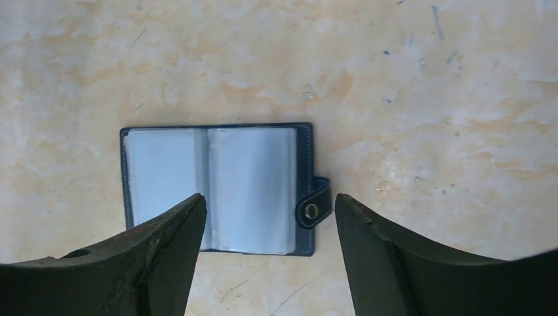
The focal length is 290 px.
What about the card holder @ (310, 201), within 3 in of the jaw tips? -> Yes
